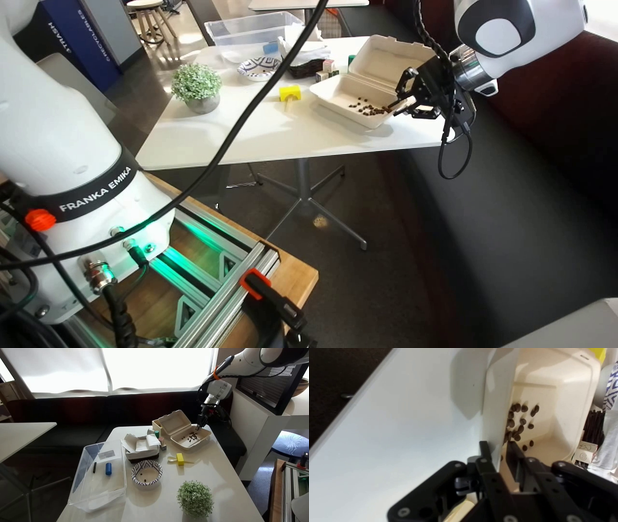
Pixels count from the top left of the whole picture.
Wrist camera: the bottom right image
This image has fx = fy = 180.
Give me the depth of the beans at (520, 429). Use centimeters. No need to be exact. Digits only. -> 23
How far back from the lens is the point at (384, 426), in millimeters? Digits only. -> 126
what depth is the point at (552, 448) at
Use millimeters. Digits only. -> 288
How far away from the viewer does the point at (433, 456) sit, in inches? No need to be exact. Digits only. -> 6
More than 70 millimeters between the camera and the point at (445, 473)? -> yes
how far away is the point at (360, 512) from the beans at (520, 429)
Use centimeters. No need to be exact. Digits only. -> 19
